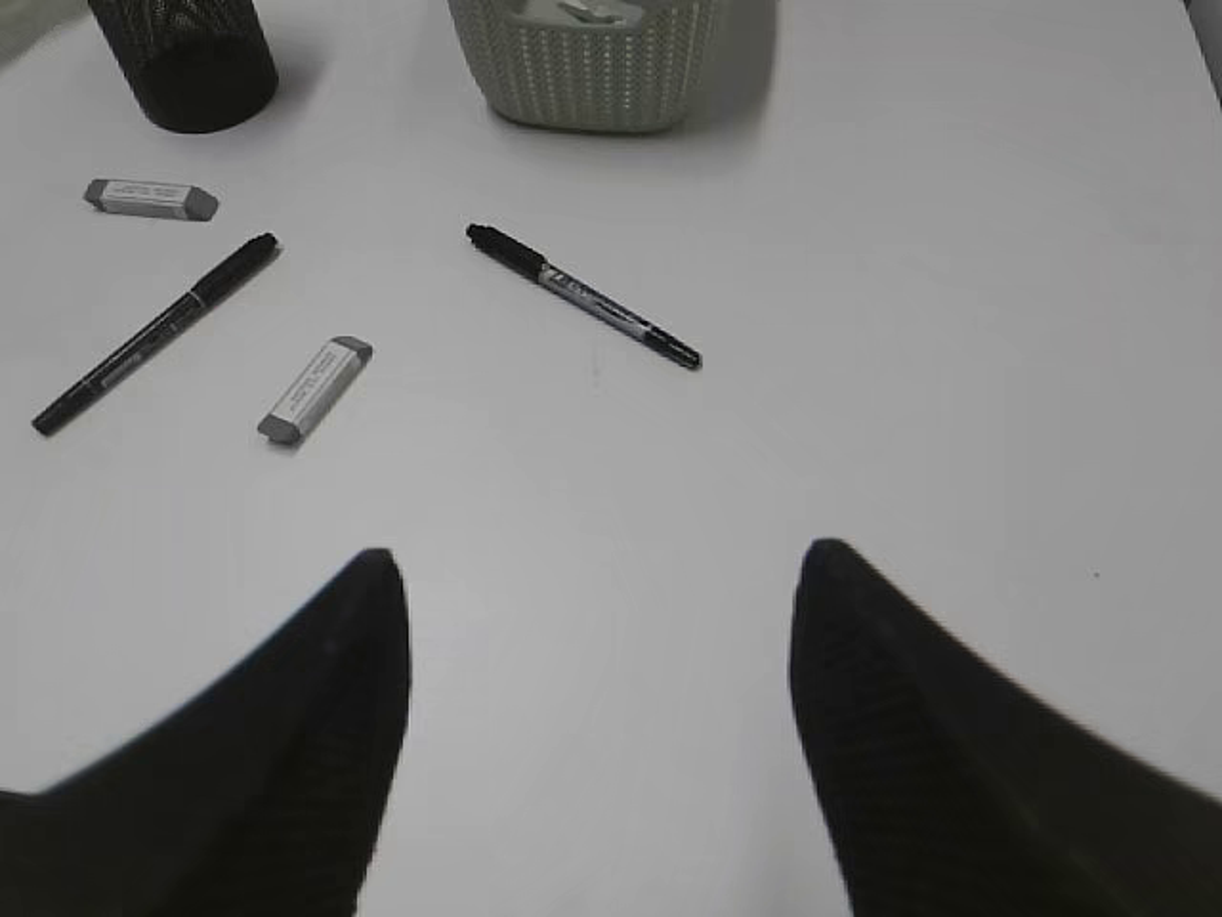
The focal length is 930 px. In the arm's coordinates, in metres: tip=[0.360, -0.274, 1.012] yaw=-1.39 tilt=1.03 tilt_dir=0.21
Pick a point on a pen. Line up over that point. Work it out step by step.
Pen: pixel (489, 239)
Going straight down, the gripper lands at: (632, 893)
Error right in the picture ≈ -0.062 m
Error up in the picture ≈ 0.291 m
Picture right, in the arm's axes = (cos(yaw), sin(yaw)) = (cos(-1.39), sin(-1.39)) = (0.180, -0.984)
Picture up, in the arm's axes = (-sin(yaw), cos(yaw)) = (0.984, 0.180)
Move = error right · picture right + error up · picture up = -0.062 · (0.180, -0.984) + 0.291 · (0.984, 0.180) = (0.275, 0.113) m
Goal = tip + move = (0.360, -0.274) + (0.275, 0.113) = (0.635, -0.161) m
Distance to move = √(0.275² + 0.113²) = 0.297 m
Lined up to begin with (within 0.02 m)? 0.297 ≥ 0.02, so no
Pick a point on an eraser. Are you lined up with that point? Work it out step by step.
Eraser: pixel (340, 358)
Going straight down, the gripper lands at: (632, 893)
Error right in the picture ≈ -0.124 m
Error up in the picture ≈ 0.217 m
Picture right, in the arm's axes = (cos(yaw), sin(yaw)) = (cos(-1.39), sin(-1.39)) = (0.180, -0.984)
Picture up, in the arm's axes = (-sin(yaw), cos(yaw)) = (0.984, 0.180)
Move = error right · picture right + error up · picture up = -0.124 · (0.180, -0.984) + 0.217 · (0.984, 0.180) = (0.191, 0.161) m
Goal = tip + move = (0.360, -0.274) + (0.191, 0.161) = (0.551, -0.113) m
Distance to move = √(0.191² + 0.161²) = 0.250 m
Lined up (within 0.02 m)? 0.250 ≥ 0.02, so no
